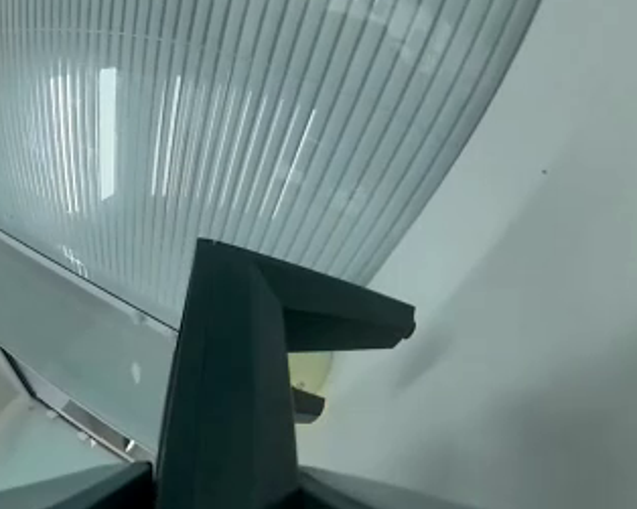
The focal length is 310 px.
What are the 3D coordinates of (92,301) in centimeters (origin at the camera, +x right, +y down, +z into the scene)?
(-56.7, 10.2, 63.1)

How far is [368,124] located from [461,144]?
0.359 ft

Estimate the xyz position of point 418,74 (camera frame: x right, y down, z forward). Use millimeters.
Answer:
(120, -200, 347)

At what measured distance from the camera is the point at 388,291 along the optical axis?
1.240ft

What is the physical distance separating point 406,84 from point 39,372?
1774mm

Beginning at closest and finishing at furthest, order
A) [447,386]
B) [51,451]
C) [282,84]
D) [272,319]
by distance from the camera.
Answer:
1. [272,319]
2. [447,386]
3. [282,84]
4. [51,451]

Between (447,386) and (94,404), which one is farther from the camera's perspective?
(94,404)

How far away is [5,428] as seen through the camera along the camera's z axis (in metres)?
1.26

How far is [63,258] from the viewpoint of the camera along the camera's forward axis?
579 mm

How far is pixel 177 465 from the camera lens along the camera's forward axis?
69 mm

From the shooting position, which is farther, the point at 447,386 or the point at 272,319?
the point at 447,386

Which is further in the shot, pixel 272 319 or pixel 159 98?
pixel 159 98

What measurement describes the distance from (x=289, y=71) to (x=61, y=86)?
1.284ft

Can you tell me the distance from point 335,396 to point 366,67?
372 mm

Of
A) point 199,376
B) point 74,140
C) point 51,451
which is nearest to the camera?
point 199,376

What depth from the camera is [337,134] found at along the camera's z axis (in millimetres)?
398

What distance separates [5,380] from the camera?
1454mm

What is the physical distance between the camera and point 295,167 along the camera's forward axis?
426 millimetres

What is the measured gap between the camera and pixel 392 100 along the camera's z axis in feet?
1.20

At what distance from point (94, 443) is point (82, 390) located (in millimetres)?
1165

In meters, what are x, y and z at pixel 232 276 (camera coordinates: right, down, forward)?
(-0.033, 0.008, 0.118)

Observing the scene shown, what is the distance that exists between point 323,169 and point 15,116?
62.0 cm

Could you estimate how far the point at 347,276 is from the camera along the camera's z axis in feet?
1.61
